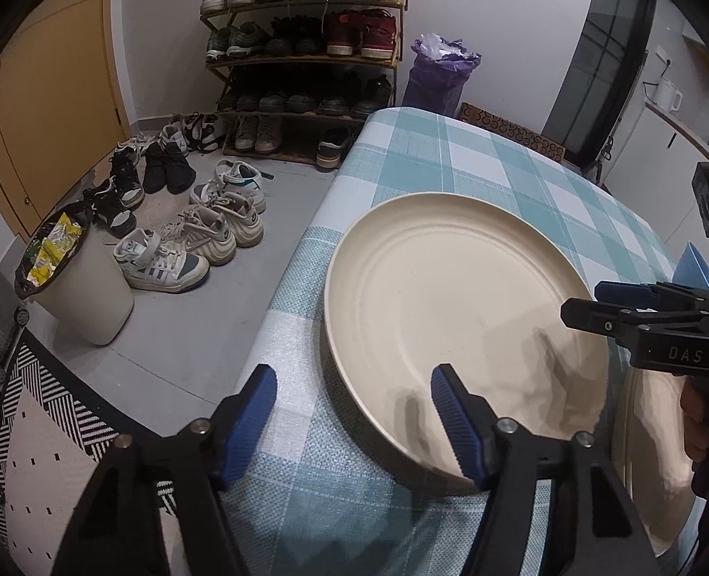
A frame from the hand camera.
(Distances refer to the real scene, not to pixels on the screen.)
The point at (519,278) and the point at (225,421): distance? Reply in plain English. Going straight from the point at (519,278) to the point at (225,421) covers 208 mm.
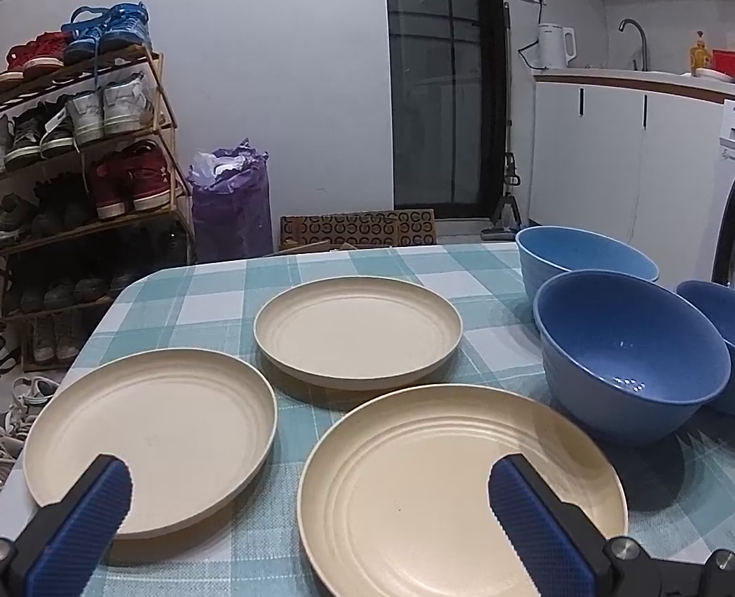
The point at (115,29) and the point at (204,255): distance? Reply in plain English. Going straight from the point at (115,29) to the point at (204,255) covers 633 mm.
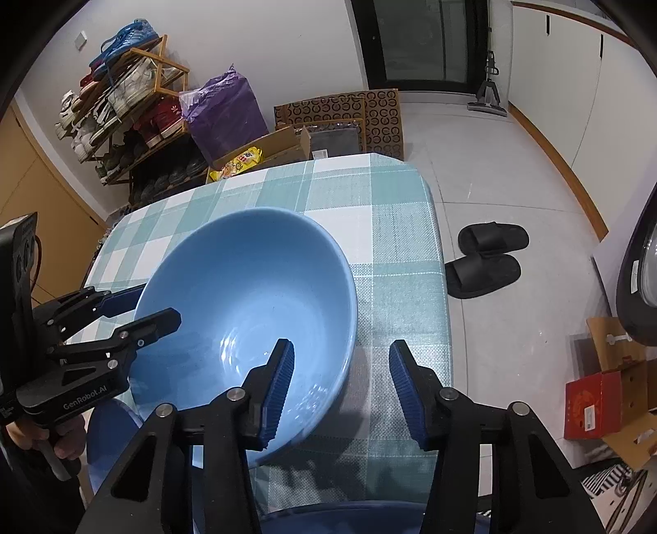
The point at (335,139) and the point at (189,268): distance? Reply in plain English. Going straight from the point at (335,139) to the point at (189,268) covers 837 mm.
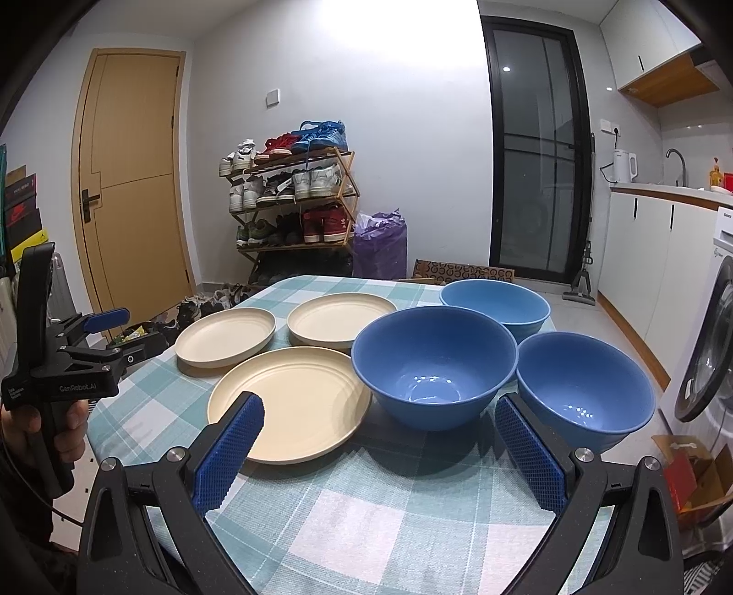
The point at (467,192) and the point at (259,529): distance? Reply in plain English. Going straight from the point at (467,192) to the point at (259,529) covers 1342 mm.
